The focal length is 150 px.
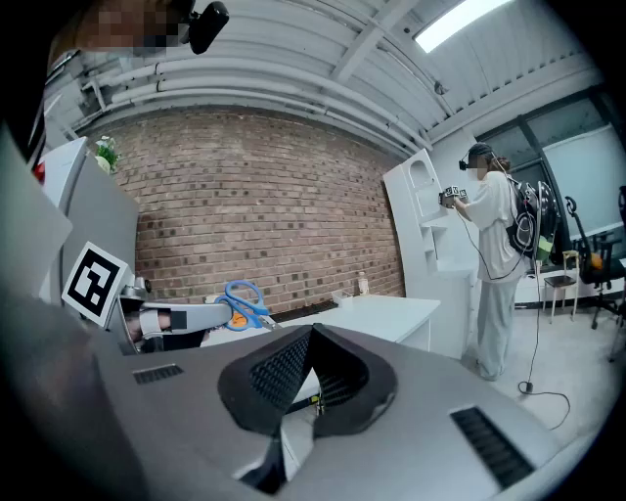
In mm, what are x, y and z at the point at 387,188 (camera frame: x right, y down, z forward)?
(802, -682, 1447)

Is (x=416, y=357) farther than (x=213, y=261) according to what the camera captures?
No

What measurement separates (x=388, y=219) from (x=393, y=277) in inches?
24.16

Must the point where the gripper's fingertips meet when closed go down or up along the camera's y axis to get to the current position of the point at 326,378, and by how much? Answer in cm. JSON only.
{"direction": "down", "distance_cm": 3.2}

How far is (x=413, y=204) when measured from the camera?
1.220 meters

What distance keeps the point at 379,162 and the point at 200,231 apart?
77.90 inches

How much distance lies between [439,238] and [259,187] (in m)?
2.268

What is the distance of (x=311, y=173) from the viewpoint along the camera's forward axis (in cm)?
113.4

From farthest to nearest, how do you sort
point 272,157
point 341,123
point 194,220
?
point 341,123
point 272,157
point 194,220

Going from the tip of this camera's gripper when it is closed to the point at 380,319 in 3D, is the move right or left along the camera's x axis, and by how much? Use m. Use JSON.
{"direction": "right", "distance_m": 0.318}

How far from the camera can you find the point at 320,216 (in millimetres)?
1109

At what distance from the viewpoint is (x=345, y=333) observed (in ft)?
0.306

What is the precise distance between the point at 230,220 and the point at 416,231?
152.5 centimetres

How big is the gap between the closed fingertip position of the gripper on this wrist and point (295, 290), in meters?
0.871

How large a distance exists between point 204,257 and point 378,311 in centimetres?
100.4

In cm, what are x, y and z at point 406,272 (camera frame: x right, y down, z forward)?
(93.2, 21.8, 135.0)

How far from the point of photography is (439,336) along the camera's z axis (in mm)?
1008

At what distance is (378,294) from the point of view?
1258 mm

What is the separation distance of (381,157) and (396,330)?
2.043 metres

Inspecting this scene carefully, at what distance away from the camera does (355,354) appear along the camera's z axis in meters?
0.063

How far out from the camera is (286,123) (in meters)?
1.109

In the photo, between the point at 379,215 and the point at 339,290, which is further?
the point at 379,215

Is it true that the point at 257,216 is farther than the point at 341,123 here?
No

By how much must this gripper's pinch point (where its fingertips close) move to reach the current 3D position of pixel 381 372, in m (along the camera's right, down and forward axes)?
(0.035, -0.002, -0.058)

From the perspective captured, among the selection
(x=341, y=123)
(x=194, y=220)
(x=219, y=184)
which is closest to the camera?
(x=194, y=220)

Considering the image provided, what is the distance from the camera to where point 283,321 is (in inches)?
29.61

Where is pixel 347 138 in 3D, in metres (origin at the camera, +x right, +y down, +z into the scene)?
(0.384, -1.287, 1.434)
